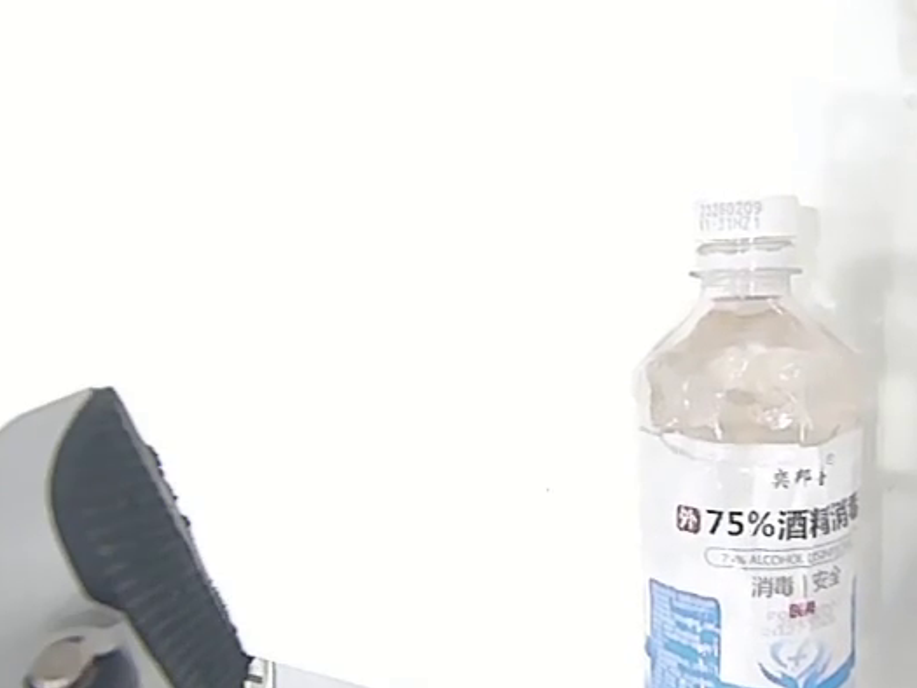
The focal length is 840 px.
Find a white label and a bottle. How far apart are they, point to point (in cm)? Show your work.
White label: at (746, 529), depth ≈ 22.1 cm
Bottle: at (755, 402), depth ≈ 21.9 cm
Offset in the image plane ≈ 3.4 cm
Depth offset = 22.1 - 21.9 = 0.2 cm
Total distance = √(offset in the image plane² + depth offset²) = √(3.4² + 0.2²) = 3.4 cm
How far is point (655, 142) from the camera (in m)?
0.265
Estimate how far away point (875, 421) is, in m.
0.266
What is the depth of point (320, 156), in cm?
29.7
